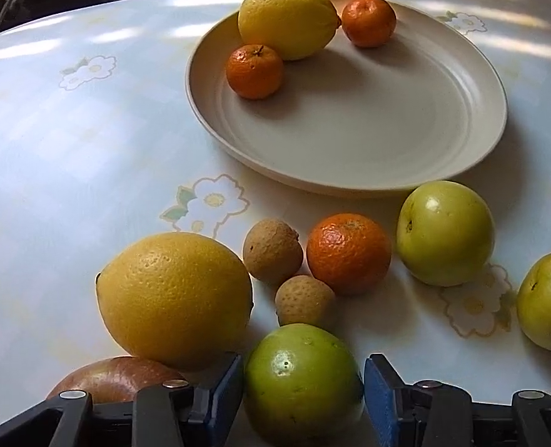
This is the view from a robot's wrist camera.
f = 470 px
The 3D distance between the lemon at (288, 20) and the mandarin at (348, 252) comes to 0.16m.
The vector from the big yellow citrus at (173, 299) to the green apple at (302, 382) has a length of 0.05m.
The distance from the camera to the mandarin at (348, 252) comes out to 0.20m.
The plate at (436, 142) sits 0.27m from the camera.
